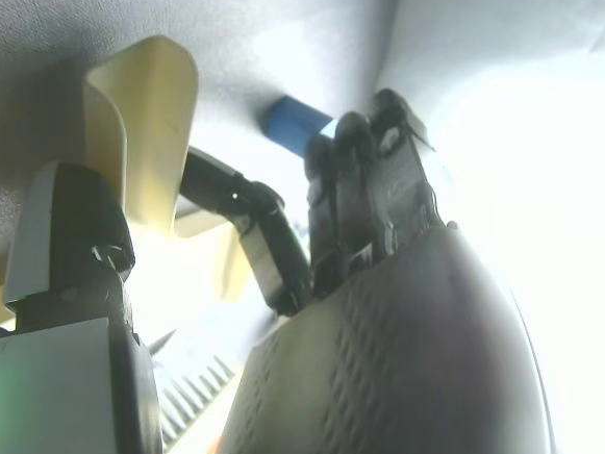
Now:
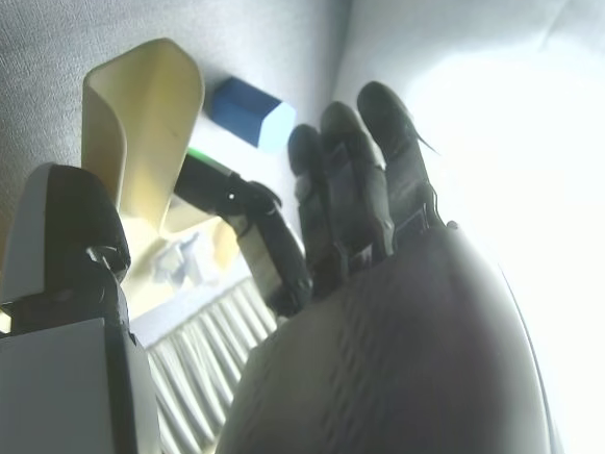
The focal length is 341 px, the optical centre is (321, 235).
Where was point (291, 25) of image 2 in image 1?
[339, 46]
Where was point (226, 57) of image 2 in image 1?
[282, 78]
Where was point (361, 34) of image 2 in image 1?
[402, 51]
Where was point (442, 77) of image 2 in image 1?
[482, 89]
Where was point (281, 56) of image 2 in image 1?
[329, 75]
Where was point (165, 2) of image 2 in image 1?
[236, 31]
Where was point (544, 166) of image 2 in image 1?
[588, 173]
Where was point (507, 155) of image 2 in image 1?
[550, 164]
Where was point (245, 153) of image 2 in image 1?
[293, 166]
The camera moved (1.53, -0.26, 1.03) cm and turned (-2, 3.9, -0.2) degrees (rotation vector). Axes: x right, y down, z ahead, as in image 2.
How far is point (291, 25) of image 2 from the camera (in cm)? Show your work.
Same point in image 1: (339, 46)
Lens distortion: small
Corrected for the turn = (339, 46) rotated by (2, -3.9, 0.2) degrees = (317, 30)
Shift in x = 317 - 291 = 26 px
Pixels from centre = 317 - 321 = -4 px
Depth = (focal length × move right - pixels from centre × move ahead) / shift = (341 × 1.53 - (-4) × 1.03) / 26 = (521.73 - (-4.12)) / 26 = 525.85 / 26 = 20.2 cm
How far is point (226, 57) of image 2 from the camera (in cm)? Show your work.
Same point in image 1: (282, 78)
Lens distortion: small
Corrected for the turn = (282, 78) rotated by (2, -3.9, 0.2) degrees = (258, 61)
Shift in x = 258 - 226 = 32 px
Pixels from centre = 258 - 321 = -63 px
Depth = (focal length × move right - pixels from centre × move ahead) / shift = (341 × 1.53 - (-63) × 1.03) / 32 = (521.73 - (-64.89)) / 32 = 586.62 / 32 = 18.3 cm
